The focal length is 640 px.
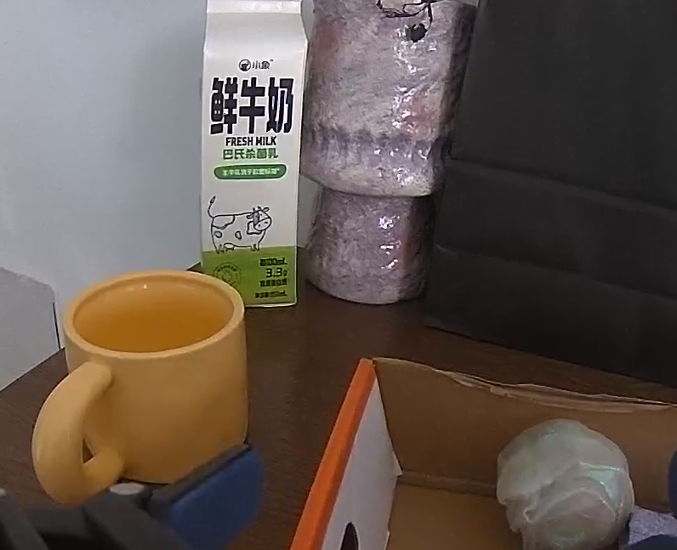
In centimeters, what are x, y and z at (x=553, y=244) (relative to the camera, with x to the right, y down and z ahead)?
(14.9, -2.2, 42.6)

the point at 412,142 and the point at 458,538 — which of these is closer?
the point at 458,538

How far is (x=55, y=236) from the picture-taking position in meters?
0.803

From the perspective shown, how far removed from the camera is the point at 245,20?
416mm

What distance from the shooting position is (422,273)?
0.509 m

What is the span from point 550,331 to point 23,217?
0.726 m

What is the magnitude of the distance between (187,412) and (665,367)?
1.082 ft

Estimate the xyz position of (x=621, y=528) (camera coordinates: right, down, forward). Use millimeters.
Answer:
(119, 112, 241)

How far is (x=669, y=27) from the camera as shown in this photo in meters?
0.351

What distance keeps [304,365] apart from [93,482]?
0.180 metres

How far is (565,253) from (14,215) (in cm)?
75.4

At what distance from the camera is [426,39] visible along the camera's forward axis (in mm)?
417

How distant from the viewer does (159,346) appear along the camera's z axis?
1.142ft

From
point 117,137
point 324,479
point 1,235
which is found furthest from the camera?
point 1,235

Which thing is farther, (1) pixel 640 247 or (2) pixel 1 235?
(2) pixel 1 235

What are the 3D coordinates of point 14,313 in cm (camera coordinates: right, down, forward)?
(-50.4, 5.4, 88.9)

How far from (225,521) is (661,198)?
370mm

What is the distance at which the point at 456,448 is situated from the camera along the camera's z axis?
0.297 metres

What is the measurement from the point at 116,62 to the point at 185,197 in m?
0.180

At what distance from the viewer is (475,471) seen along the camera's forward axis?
29.9cm

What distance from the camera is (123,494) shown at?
97mm

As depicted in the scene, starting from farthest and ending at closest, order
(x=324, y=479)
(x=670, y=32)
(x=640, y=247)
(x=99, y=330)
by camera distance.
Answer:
(x=640, y=247), (x=670, y=32), (x=99, y=330), (x=324, y=479)

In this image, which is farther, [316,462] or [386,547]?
[316,462]
